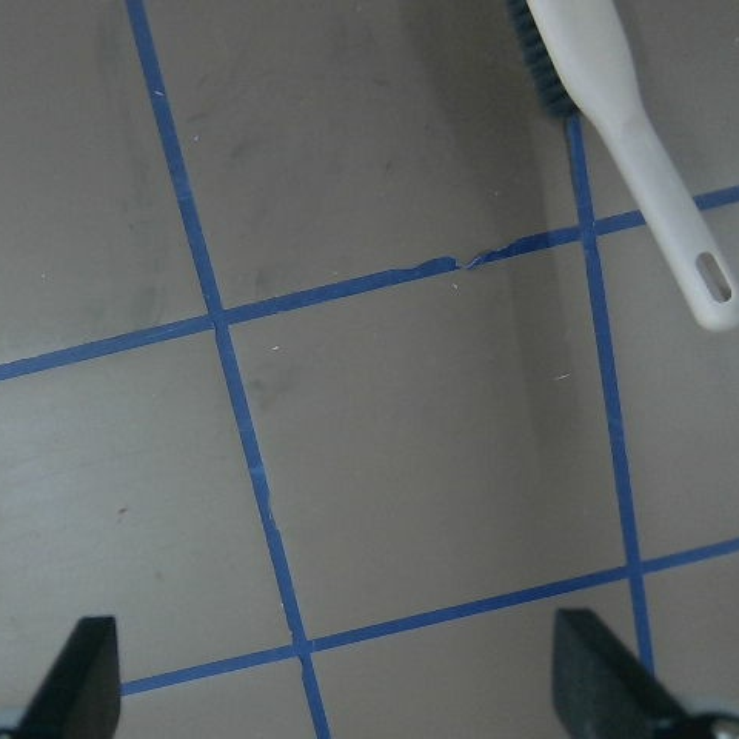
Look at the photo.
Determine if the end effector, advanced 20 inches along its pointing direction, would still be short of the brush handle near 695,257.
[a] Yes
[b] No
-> [b]
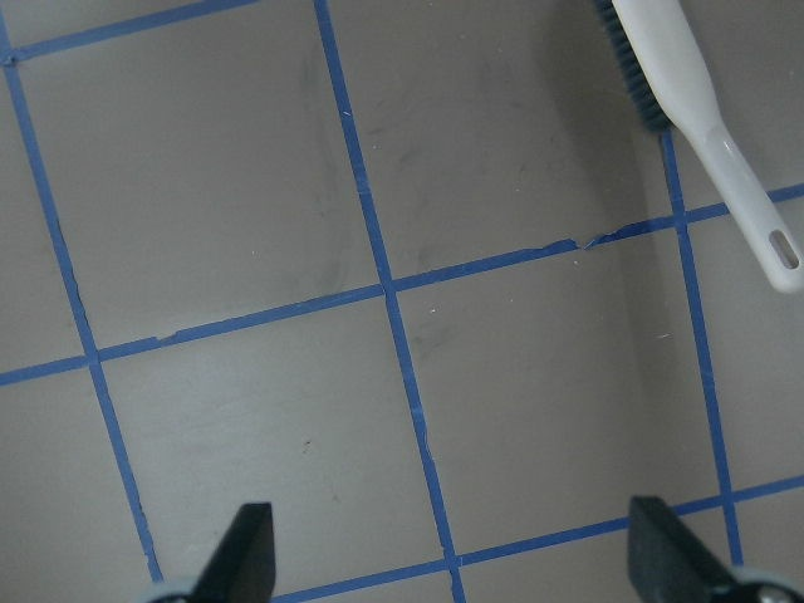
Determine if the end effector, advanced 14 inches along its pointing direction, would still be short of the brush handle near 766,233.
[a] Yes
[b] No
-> [b]
